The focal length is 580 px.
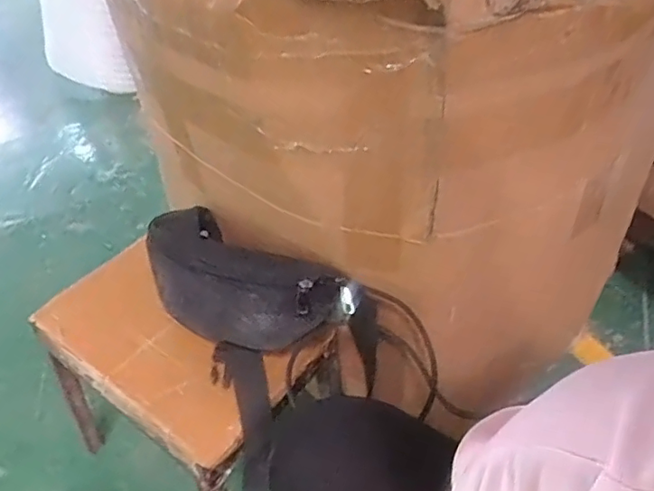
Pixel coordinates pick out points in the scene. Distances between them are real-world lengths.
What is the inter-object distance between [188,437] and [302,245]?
0.217m

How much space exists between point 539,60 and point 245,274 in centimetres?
31.8

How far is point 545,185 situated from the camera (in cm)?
52.7

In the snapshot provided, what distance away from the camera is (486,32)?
415mm

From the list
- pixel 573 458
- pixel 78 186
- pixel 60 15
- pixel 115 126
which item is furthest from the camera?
pixel 115 126

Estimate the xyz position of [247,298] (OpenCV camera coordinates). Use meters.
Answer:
(-0.077, 0.052, 0.570)

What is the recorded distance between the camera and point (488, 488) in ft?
0.841

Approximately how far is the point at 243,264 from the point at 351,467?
0.752 feet

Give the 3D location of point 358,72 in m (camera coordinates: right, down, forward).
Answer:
(0.024, -0.133, 0.447)

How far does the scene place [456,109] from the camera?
1.485ft

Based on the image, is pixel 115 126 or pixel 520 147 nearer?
pixel 520 147

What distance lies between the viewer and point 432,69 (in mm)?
427

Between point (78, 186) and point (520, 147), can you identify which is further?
point (78, 186)

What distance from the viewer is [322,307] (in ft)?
1.875

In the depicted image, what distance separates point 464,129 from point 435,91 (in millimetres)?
45

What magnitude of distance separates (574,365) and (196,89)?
2.392 feet

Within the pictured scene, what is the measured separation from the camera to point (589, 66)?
462 millimetres

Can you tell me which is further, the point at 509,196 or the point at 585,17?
the point at 509,196

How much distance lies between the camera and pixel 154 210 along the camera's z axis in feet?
4.604

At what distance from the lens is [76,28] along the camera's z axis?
1.615 meters

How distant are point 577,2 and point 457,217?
0.632ft

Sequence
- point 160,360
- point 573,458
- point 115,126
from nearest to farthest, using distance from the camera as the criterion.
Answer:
point 573,458 < point 160,360 < point 115,126

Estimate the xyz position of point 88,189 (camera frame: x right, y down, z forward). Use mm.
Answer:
(-571, -135, 1397)
